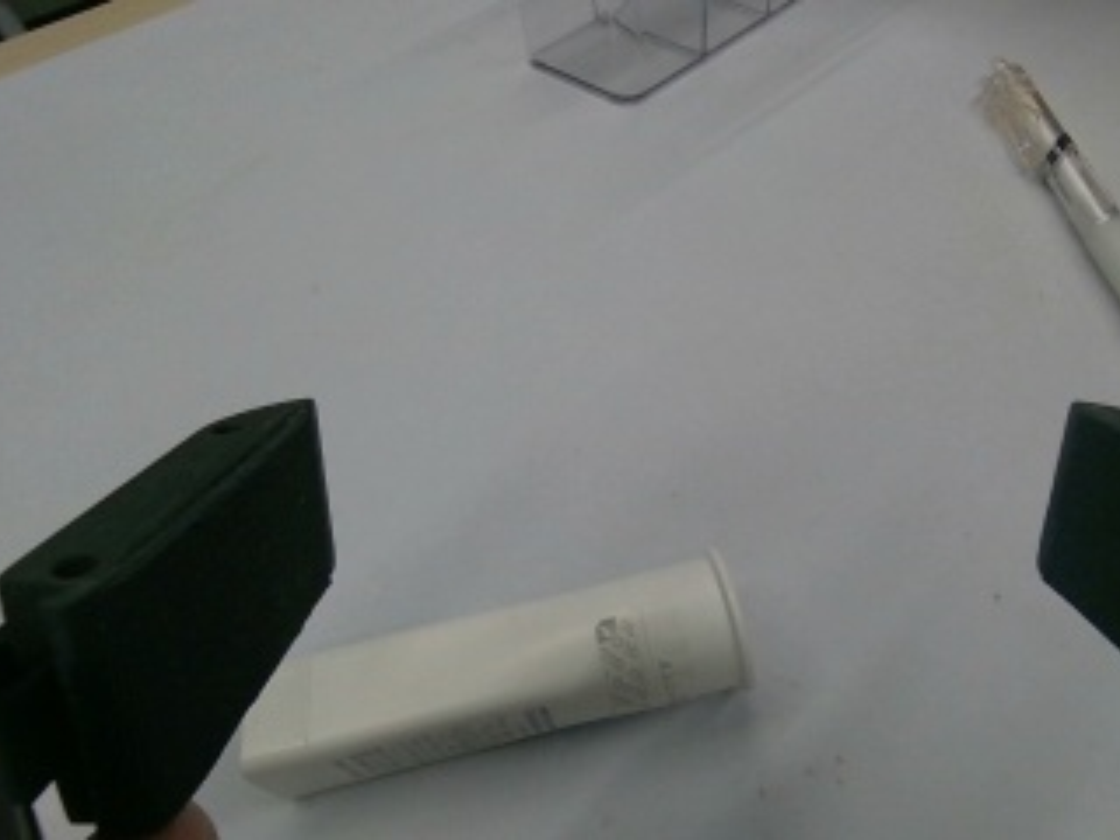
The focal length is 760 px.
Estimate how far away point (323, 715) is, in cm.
13.0
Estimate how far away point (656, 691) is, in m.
0.133
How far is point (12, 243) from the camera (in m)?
0.253
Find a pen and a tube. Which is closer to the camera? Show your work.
Pen: pixel (1093, 218), depth ≈ 21.7 cm
Tube: pixel (502, 673), depth ≈ 13.1 cm
Depths: 13.1 < 21.7
Answer: tube
